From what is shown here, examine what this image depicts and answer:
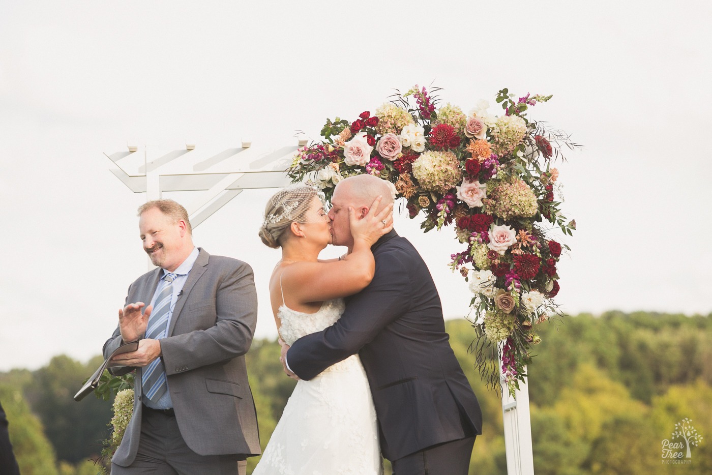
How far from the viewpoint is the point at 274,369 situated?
576 inches

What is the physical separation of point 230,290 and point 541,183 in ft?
6.71

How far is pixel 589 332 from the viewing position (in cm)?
1441

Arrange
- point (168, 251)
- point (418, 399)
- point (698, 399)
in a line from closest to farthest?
point (418, 399) < point (168, 251) < point (698, 399)

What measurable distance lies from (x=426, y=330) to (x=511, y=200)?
61.4 inches

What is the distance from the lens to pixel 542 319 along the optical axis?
168 inches

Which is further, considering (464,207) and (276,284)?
(464,207)

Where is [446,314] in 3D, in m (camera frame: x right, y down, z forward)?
(1.85, 1.57, 14.31)

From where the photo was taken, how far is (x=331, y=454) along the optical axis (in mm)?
2848

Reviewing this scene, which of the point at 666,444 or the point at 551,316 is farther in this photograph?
the point at 666,444

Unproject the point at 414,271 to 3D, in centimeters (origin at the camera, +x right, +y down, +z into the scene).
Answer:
(24, 14, 288)

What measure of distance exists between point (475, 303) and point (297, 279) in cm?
180

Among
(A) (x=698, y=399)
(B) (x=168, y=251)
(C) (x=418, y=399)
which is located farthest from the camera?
(A) (x=698, y=399)

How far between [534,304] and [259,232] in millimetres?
1804

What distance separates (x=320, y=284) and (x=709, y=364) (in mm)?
13358

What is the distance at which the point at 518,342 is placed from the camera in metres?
4.23

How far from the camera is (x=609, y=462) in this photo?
543 inches

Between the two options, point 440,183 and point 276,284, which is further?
point 440,183

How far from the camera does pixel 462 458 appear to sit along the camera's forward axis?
2846 mm

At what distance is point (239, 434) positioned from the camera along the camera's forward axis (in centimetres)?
366

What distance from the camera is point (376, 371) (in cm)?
290

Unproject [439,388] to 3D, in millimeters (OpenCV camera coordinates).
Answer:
(337, 611, 2838)

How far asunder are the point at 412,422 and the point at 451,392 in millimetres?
210
